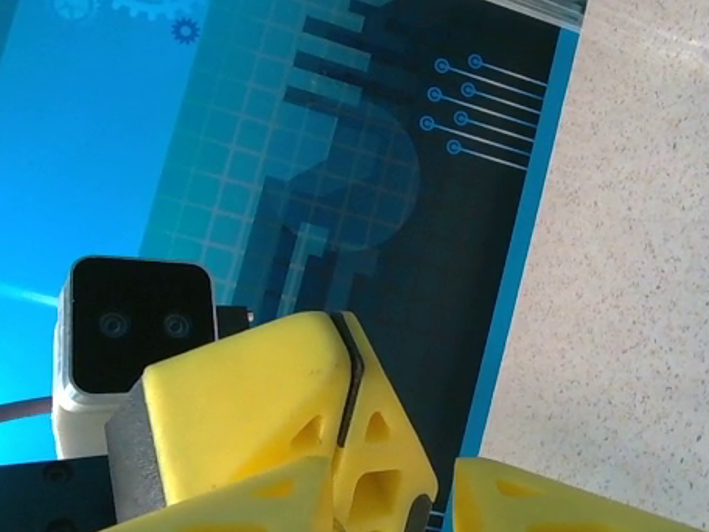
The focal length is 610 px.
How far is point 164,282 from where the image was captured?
18.6 cm

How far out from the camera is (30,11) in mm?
664

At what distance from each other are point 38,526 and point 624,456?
1.240 feet

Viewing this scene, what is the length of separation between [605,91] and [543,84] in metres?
0.184

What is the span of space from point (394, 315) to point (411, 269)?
0.057 metres

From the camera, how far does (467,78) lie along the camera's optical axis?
73.4 cm

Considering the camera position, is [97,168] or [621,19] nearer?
[621,19]

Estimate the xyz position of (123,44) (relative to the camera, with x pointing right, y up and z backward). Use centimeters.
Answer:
(-25.4, 24.4, -67.7)

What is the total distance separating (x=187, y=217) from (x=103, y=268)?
52.0 centimetres

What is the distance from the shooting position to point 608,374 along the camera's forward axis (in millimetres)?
450

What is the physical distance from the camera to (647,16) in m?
0.531

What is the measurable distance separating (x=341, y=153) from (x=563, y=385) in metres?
0.363

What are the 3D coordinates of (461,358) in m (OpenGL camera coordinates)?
(0.128, -0.111, -0.728)

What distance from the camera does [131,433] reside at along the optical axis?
11.9 cm

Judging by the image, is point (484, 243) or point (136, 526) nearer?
point (136, 526)

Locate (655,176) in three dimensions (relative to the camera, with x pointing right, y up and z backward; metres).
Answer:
(0.232, 0.069, -0.456)

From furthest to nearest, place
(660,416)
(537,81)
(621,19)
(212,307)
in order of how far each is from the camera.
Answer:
(537,81), (621,19), (660,416), (212,307)

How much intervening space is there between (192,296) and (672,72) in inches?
17.48

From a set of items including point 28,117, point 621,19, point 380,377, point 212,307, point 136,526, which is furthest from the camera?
point 28,117

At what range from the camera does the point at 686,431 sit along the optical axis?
0.355 m

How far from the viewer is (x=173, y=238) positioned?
68.2 cm

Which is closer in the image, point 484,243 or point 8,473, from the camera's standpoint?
point 8,473

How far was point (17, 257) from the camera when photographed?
0.656m
